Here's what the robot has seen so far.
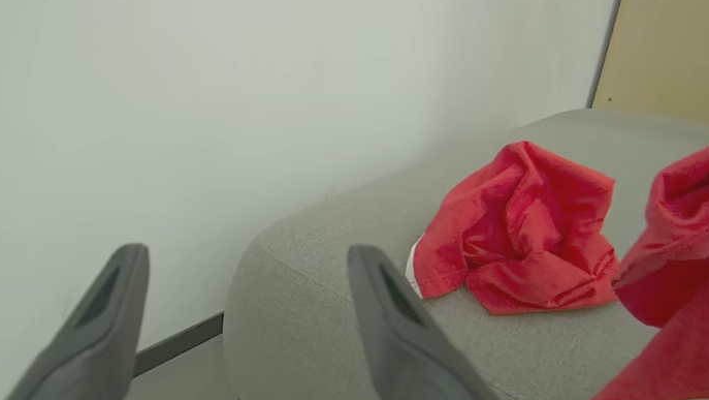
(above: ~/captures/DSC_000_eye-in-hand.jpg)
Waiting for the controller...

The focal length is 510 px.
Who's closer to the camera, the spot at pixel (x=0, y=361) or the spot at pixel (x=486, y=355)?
The spot at pixel (x=486, y=355).

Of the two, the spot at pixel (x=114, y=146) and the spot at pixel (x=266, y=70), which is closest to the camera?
The spot at pixel (x=114, y=146).

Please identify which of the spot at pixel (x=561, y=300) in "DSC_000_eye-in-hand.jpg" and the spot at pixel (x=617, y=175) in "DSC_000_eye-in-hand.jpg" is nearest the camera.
The spot at pixel (x=561, y=300) in "DSC_000_eye-in-hand.jpg".

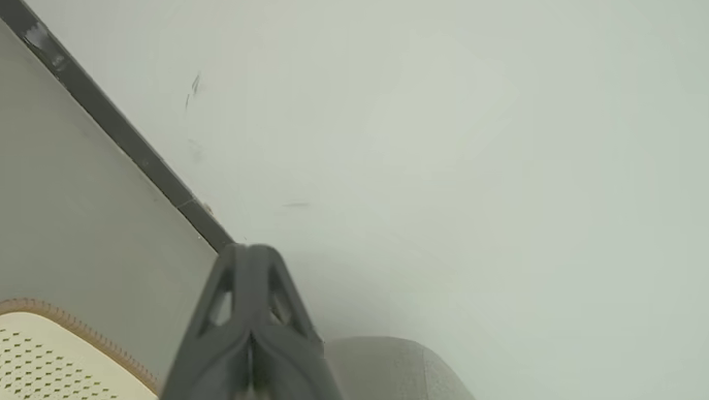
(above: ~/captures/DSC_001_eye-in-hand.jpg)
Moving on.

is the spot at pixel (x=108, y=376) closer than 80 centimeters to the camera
Yes.

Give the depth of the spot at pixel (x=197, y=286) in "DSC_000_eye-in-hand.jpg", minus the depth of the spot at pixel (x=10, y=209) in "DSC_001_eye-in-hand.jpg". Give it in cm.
29.5 centimeters.

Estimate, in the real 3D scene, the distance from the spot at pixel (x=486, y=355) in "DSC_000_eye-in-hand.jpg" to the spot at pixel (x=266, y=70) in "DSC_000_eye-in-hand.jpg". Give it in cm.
Approximately 59.1 centimeters.

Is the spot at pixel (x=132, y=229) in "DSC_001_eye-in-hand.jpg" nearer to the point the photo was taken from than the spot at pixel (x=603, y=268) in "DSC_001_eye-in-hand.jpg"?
Yes.

